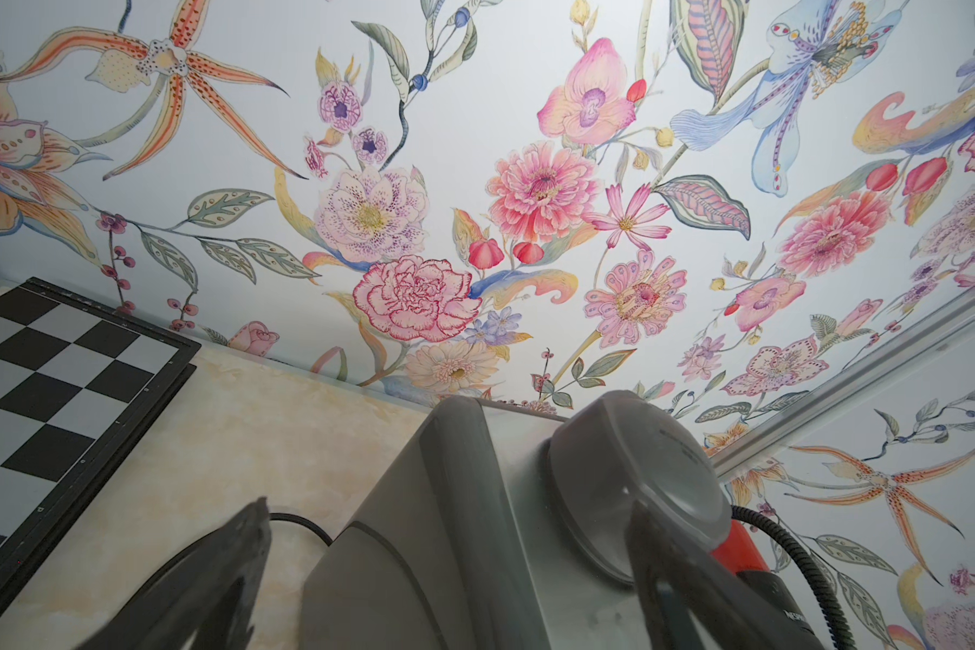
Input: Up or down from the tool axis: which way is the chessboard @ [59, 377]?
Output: Move down.
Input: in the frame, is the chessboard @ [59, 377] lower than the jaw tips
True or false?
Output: False.
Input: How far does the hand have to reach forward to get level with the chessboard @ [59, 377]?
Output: Roughly 19.1 centimeters ahead of the tips.
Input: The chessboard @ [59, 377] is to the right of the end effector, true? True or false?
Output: False.
